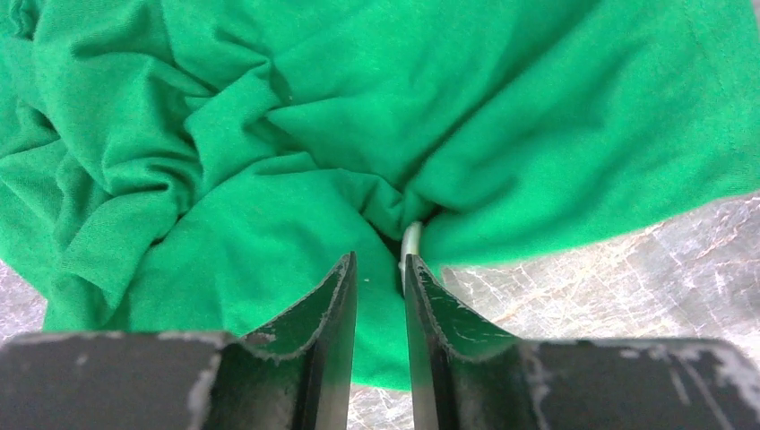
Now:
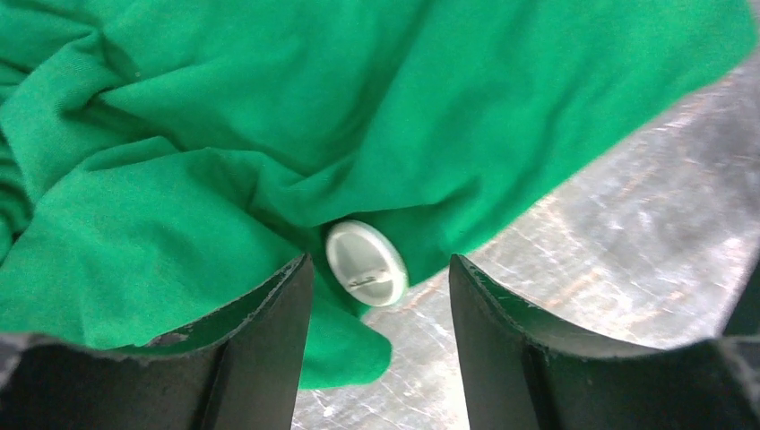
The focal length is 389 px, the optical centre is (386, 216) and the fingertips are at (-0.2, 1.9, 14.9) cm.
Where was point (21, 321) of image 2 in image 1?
[166, 289]
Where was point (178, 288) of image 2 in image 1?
[310, 283]
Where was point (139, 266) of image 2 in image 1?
[277, 258]
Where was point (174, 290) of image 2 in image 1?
[307, 284]
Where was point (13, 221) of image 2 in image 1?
[181, 207]
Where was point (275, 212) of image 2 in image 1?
[381, 228]
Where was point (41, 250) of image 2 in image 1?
[194, 233]
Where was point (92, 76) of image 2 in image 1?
[265, 98]
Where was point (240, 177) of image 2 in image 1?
[358, 195]
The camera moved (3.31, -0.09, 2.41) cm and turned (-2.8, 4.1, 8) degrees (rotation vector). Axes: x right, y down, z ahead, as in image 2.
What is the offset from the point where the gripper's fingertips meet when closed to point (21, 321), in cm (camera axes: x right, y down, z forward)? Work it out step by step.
In image 1: (166, 289)
Lens distortion: small
Corrected for the turn = (166, 289) rotated by (2.8, -4.1, -8) degrees = (142, 305)
Parallax in x = 142 - 21 = 121 px
Pixels from centre = 142 - 386 = -244 px
Depth = (focal length · move right - pixels from centre · move ahead) / parallax = (389 · 3.31 - (-244) · 2.41) / 121 = (1287.59 - (-588.04)) / 121 = 1875.63 / 121 = 15.5 cm
Right of the camera ≈ -14.7 cm
Down from the camera ≈ 4.2 cm
Offset = (right, down, depth) - fingertips = (-14.7, 4.2, 15.5) - (-0.2, 1.9, 14.9) = (-14.5, 2.3, 0.6) cm
Between the fingers? no
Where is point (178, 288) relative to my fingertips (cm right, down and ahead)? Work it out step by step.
In image 1: (310, 283)
Lens distortion: small
Corrected for the turn = (310, 283) rotated by (2.8, -4.1, -8) degrees = (290, 276)
Parallax in x = 290 - 178 = 112 px
Pixels from centre = 290 - 386 = -96 px
Depth = (focal length · move right - pixels from centre · move ahead) / parallax = (389 · 3.31 - (-96) · 2.41) / 112 = (1287.59 - (-231.36)) / 112 = 1518.95 / 112 = 13.6 cm
Right of the camera = (x - centre x) · depth / focal length = (178 - 386) · 13.6 / 389 = -7.3 cm
Down from the camera = (y - centre y) · depth / focal length = (288 - 216) · 13.6 / 389 = 2.5 cm
Offset = (right, down, depth) - fingertips = (-7.3, 2.5, 13.6) - (-0.2, 1.9, 14.9) = (-7.1, 0.6, -1.3) cm
Between the fingers? no
